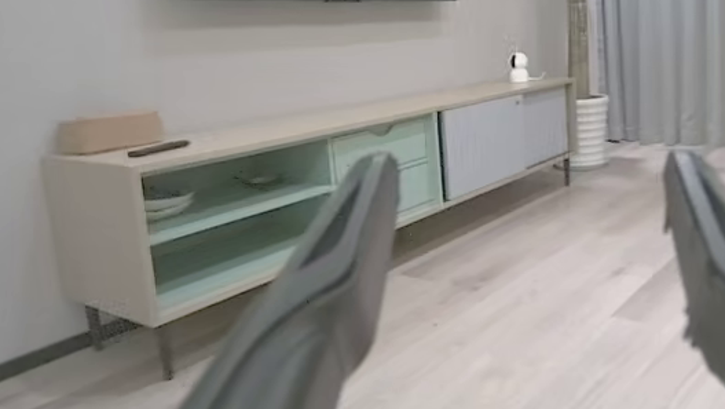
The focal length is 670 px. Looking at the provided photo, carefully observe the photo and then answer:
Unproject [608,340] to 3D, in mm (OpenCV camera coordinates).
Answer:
(573, 326, 1543)

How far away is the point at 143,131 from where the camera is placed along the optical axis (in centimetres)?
185.1

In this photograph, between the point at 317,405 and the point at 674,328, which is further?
the point at 674,328

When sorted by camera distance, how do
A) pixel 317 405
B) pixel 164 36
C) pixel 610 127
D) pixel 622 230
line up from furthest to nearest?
pixel 610 127, pixel 622 230, pixel 164 36, pixel 317 405

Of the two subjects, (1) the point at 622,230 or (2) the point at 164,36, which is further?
(1) the point at 622,230

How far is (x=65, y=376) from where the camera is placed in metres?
1.816

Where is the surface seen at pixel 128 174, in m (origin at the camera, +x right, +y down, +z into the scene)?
(-0.483, -0.071, 1.581)

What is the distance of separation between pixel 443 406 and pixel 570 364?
0.984 ft

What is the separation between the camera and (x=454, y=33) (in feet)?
9.223

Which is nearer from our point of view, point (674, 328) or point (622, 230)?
point (674, 328)

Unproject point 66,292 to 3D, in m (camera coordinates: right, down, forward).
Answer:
(-0.710, 0.208, 1.901)

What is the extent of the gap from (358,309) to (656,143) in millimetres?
3929

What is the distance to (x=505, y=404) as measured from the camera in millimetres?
1377

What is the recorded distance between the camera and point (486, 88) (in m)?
2.599

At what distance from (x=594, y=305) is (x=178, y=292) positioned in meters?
1.030

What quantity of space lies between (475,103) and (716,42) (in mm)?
1879

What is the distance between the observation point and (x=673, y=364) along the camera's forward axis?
139.7 centimetres

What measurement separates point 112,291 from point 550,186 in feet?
6.251

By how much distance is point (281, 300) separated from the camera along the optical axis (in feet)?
0.261

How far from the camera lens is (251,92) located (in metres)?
2.182

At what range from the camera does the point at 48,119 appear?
1.811 meters

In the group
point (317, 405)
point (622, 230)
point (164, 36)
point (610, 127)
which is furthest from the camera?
point (610, 127)

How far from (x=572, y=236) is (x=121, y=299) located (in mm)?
1390
